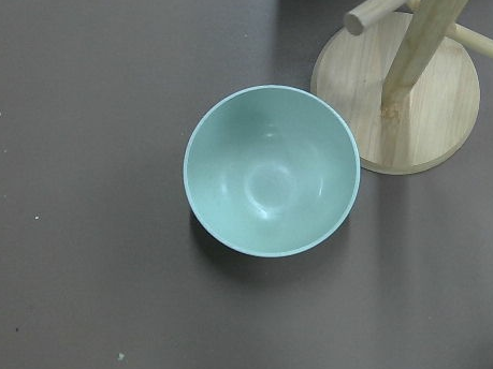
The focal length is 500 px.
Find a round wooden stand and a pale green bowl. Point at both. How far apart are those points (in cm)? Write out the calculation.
Round wooden stand: at (405, 137), depth ≈ 43.5 cm
Pale green bowl: at (272, 162), depth ≈ 43.1 cm
Offset in the image plane ≈ 11.8 cm
Depth offset = 43.5 - 43.1 = 0.4 cm
Total distance = sqrt(offset in the image plane^2 + depth offset^2) = sqrt(11.8^2 + 0.4^2) = 11.8 cm
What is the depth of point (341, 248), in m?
0.43
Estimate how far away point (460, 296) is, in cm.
41.9
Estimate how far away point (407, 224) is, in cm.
43.0
